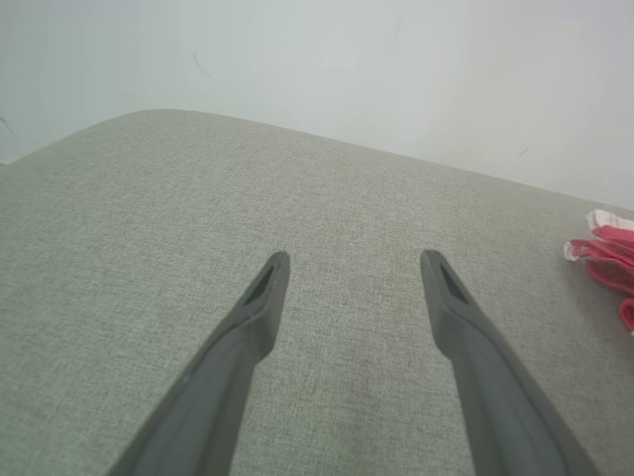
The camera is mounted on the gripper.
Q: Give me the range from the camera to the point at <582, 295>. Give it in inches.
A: 8.7 inches.
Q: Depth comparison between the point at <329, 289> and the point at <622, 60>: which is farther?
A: The point at <622, 60>.
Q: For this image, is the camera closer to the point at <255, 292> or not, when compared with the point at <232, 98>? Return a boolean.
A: True
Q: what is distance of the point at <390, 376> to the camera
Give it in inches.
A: 6.6 inches.
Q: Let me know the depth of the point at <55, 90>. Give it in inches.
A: 26.9 inches.
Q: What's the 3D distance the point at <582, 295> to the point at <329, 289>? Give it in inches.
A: 7.7 inches.
